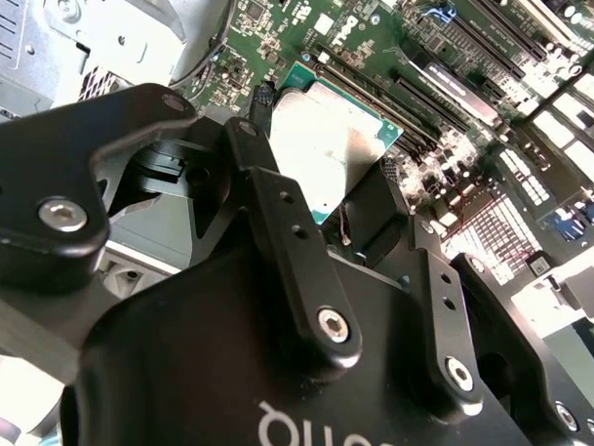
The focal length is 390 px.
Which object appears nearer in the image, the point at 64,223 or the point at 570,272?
the point at 64,223

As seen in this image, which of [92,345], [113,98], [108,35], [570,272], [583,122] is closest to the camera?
[92,345]

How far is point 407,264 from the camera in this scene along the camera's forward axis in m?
0.11

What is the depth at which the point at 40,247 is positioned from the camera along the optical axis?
5.9 centimetres

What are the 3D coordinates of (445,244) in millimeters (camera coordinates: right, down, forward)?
(162, 23, 424)

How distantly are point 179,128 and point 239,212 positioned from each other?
0.03 meters

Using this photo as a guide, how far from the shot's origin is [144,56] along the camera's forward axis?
0.26 metres

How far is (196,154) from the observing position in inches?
4.44

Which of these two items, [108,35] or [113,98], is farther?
[108,35]

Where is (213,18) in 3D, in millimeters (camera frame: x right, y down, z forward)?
(-72, -175, 328)

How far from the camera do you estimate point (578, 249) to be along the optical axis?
0.936 feet

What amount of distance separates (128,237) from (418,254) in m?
0.25

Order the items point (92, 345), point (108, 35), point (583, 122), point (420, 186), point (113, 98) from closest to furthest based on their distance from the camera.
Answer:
point (92, 345) → point (113, 98) → point (108, 35) → point (583, 122) → point (420, 186)

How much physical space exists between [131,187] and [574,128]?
35.9 cm

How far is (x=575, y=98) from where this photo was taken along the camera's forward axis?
33.7 cm

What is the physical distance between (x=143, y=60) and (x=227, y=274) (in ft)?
0.79

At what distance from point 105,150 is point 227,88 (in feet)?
0.98

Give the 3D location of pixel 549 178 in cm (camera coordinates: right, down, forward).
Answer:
(21.0, -3.7, 32.2)

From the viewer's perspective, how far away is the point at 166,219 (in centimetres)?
34.0

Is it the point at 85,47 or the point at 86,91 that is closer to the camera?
the point at 85,47

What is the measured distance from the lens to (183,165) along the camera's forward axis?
11.5 centimetres

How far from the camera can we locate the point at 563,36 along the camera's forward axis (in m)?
0.31

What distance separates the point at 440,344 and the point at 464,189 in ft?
1.19
